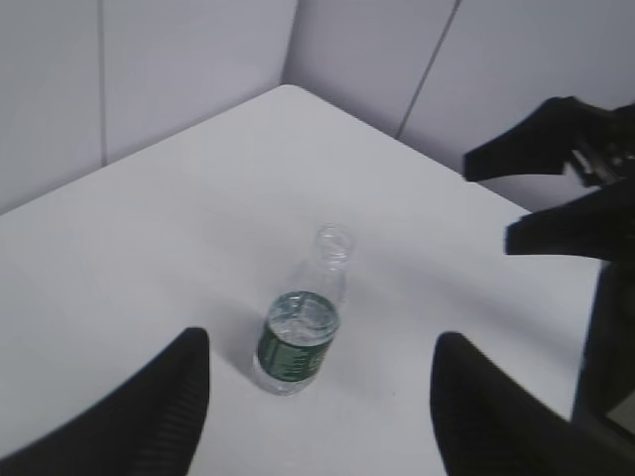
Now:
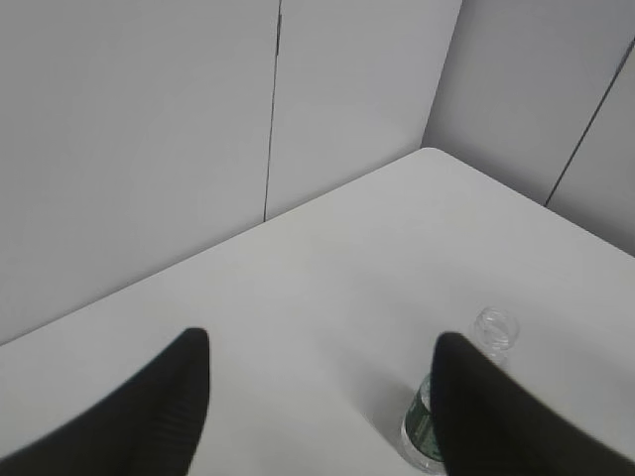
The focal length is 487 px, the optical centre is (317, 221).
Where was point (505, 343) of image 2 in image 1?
[342, 256]
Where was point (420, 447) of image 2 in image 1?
[270, 371]
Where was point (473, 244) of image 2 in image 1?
[329, 177]
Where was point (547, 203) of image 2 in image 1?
[397, 136]
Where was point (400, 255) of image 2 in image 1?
[256, 192]
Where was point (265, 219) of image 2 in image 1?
[105, 163]
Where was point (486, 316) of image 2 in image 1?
[324, 234]
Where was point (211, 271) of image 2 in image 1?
[38, 220]
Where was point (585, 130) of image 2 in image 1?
[428, 63]
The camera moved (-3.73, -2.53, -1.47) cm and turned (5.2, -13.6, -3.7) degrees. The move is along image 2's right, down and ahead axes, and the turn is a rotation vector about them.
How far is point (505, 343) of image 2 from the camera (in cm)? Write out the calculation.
Match in image 1: (342, 256)
Lens distortion: small
Without the rotation = (342, 256) rotated by (-5.2, 13.6, 3.7) degrees = (459, 309)
Parallax in x = 459 - 505 = -46 px
Pixels from centre = 459 - 317 = 142 px
Depth = (focal length * move right - pixels from centre * move ahead) / parallax = (487 * (-3.73) - 142 * (-1.47)) / (-46) = (-1816.51 - (-208.74)) / (-46) = -1607.77 / (-46) = 35.0 cm
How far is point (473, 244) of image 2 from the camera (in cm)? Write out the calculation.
Match in image 1: (329, 177)
Lens distortion: small
Without the rotation = (329, 177) rotated by (-5.2, 13.6, 3.7) degrees = (449, 225)
Parallax in x = 449 - 473 = -24 px
Pixels from centre = 449 - 317 = 132 px
Depth = (focal length * move right - pixels from centre * move ahead) / parallax = (487 * (-3.73) - 132 * (-1.47)) / (-24) = (-1816.51 - (-194.04)) / (-24) = -1622.47 / (-24) = 67.6 cm
